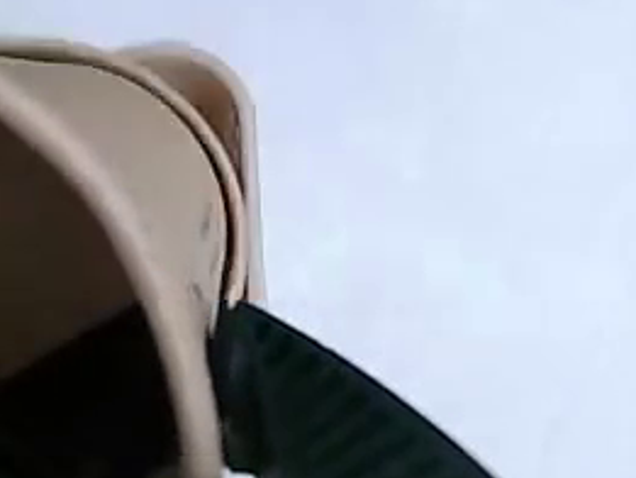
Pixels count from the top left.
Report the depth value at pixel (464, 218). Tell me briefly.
About 14.3 in.
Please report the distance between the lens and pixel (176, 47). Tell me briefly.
Pixel (176, 47) sits about 14.5 in away.
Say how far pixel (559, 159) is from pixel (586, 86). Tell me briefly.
It's about 1.2 in.
